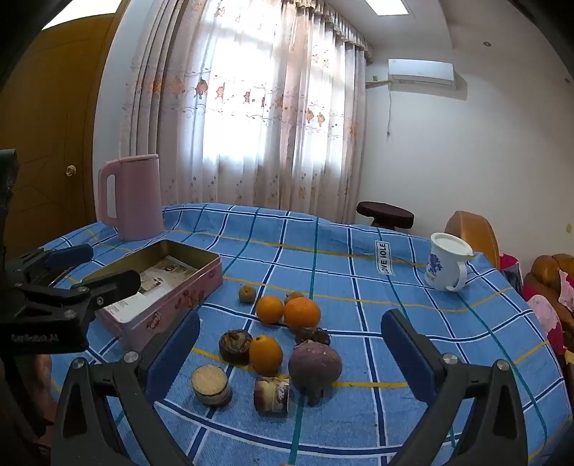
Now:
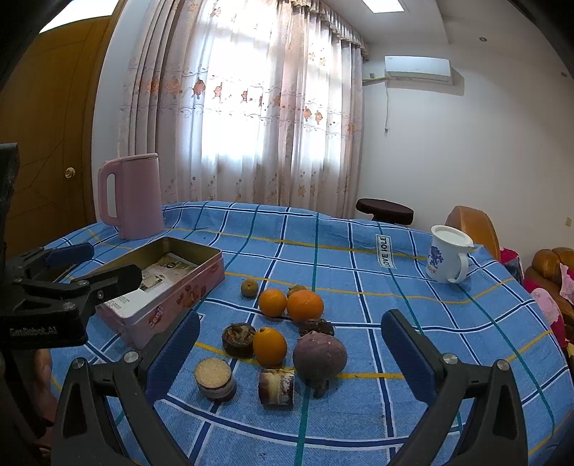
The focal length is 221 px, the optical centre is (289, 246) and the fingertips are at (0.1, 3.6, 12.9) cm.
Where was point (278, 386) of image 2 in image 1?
[273, 395]
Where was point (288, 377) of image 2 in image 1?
[282, 386]
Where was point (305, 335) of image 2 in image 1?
[300, 344]
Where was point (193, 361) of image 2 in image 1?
[190, 367]
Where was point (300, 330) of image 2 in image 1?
[296, 338]
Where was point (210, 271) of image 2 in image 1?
[208, 277]
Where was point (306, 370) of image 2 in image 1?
[302, 379]
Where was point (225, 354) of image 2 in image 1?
[221, 360]
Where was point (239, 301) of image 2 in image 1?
[236, 307]
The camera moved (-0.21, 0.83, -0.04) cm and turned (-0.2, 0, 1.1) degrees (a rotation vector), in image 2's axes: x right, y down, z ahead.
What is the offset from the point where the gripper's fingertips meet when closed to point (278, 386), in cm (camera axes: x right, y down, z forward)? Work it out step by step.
Same point in image 1: (273, 395)
Lens distortion: too large to triangulate
Estimated depth ≈ 15.0 cm
Right of the camera ≈ -0.8 cm
Down from the camera ≈ 11.1 cm
Offset = (right, down, depth) − fingertips = (-0.8, 11.1, 15.0) − (0.1, 3.6, 12.9) = (-0.9, 7.5, 2.1) cm
Between the fingers? no
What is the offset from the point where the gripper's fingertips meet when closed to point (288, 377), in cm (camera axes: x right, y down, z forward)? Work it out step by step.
Same point in image 1: (282, 386)
Lens distortion: too large to triangulate
Estimated depth ≈ 15.7 cm
Right of the camera ≈ -0.1 cm
Down from the camera ≈ 10.6 cm
Offset = (right, down, depth) − fingertips = (-0.1, 10.6, 15.7) − (0.1, 3.6, 12.9) = (-0.2, 7.0, 2.8) cm
Between the fingers? no
